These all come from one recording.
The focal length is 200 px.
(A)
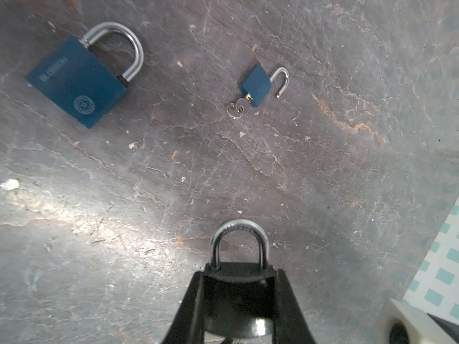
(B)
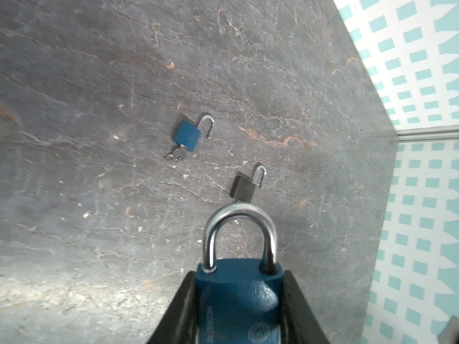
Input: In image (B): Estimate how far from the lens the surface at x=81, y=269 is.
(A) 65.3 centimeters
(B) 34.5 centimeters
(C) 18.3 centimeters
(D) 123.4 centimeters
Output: (C) 18.3 centimeters
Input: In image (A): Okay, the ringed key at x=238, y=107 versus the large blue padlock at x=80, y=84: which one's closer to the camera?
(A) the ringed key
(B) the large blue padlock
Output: (B) the large blue padlock
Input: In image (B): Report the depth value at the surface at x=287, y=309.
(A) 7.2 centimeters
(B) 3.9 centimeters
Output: (A) 7.2 centimeters
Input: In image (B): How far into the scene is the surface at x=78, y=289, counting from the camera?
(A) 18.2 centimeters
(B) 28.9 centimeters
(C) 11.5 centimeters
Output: (A) 18.2 centimeters
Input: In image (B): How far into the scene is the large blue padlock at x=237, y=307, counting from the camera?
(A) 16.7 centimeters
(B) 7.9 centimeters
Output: (B) 7.9 centimeters
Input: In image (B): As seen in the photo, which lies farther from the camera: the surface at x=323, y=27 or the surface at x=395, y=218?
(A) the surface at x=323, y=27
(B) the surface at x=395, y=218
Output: (B) the surface at x=395, y=218
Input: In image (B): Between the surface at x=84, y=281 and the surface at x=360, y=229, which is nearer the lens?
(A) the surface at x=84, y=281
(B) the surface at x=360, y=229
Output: (A) the surface at x=84, y=281
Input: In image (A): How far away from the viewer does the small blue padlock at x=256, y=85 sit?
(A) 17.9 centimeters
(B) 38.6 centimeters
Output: (A) 17.9 centimeters
